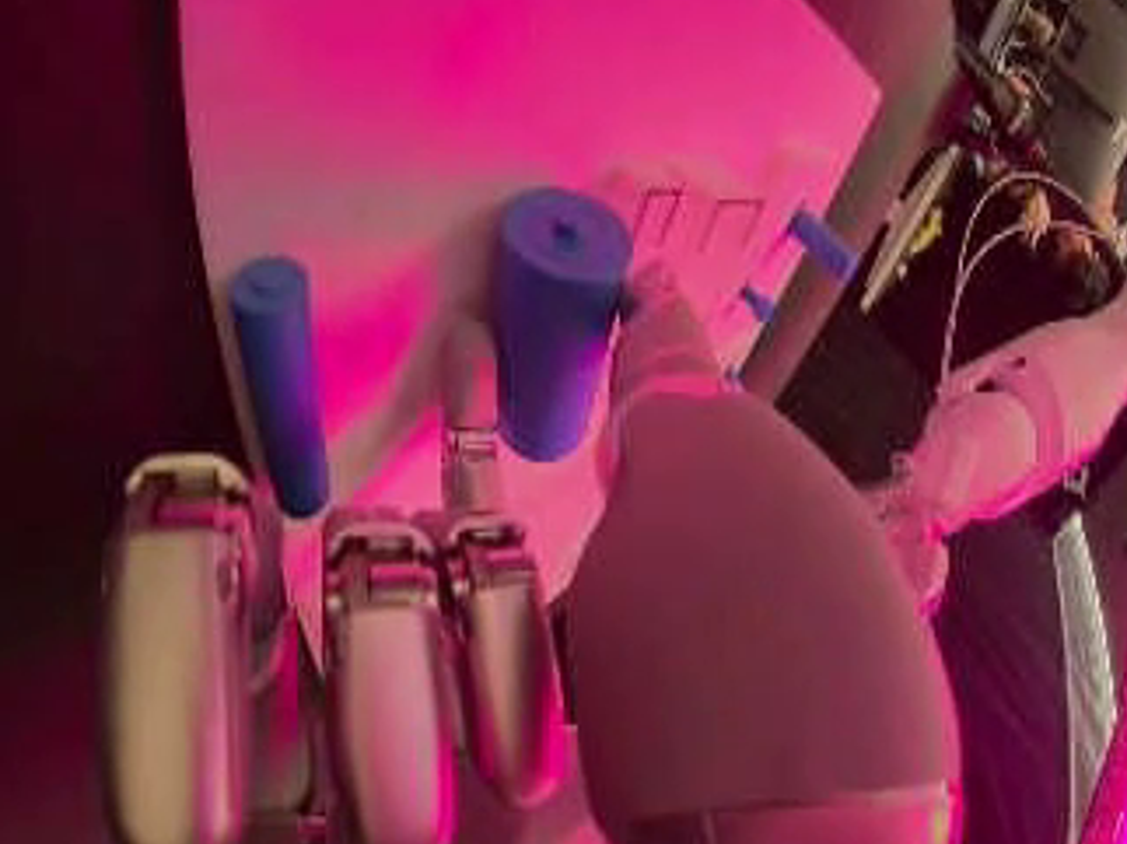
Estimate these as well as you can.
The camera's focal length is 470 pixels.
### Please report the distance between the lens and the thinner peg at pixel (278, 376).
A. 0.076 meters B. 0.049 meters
A. 0.076 meters

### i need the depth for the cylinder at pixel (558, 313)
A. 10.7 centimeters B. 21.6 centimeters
A. 10.7 centimeters

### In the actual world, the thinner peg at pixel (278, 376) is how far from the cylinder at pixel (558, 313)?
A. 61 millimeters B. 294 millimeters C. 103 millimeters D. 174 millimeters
A. 61 millimeters

